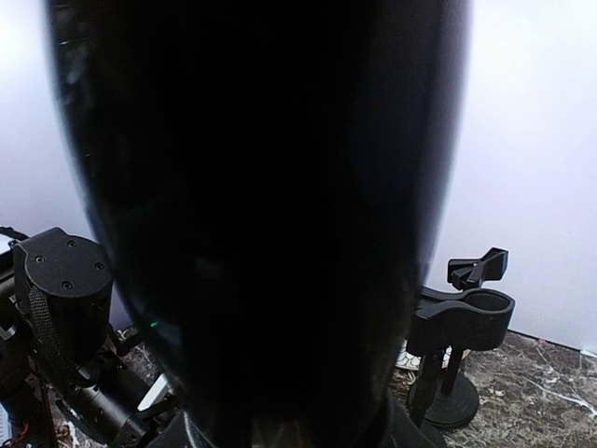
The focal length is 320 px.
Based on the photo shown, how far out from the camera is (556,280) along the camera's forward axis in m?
0.43

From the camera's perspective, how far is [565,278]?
41.8 cm

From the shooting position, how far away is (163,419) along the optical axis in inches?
6.41

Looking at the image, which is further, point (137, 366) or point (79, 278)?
point (137, 366)

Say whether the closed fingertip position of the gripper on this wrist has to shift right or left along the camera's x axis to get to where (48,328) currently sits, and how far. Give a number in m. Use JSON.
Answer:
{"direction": "left", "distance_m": 0.142}

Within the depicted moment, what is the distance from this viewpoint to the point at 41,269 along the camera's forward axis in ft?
0.47

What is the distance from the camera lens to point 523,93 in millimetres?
407

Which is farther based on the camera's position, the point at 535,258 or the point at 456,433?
the point at 535,258

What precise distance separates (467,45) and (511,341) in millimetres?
543

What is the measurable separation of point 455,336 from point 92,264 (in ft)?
0.88

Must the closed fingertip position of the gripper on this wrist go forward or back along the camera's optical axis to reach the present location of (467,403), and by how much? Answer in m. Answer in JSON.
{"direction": "back", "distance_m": 0.026}

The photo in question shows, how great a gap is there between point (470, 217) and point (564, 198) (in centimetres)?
18.9

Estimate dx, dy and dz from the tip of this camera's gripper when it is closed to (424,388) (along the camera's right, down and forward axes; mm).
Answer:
(127, 103, 163)

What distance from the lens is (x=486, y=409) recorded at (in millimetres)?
60

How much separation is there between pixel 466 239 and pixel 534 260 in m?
0.14

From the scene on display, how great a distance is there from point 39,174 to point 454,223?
831 mm

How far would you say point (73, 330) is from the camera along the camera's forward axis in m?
0.15

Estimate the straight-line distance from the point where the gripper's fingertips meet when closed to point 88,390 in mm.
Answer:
161

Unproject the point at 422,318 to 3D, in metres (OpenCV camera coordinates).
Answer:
(0.100, 0.071, 0.221)

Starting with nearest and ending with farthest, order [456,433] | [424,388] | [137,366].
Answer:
[456,433], [424,388], [137,366]

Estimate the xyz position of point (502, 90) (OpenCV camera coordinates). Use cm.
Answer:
(36.5, -23.1, 43.3)

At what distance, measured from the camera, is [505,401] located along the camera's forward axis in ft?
1.14

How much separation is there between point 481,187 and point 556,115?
19.5cm

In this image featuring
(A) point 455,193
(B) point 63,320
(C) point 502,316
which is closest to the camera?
(B) point 63,320

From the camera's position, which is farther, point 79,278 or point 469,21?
point 469,21

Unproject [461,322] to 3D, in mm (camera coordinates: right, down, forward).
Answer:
(137, 78, 223)

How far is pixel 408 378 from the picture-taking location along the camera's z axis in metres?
0.44
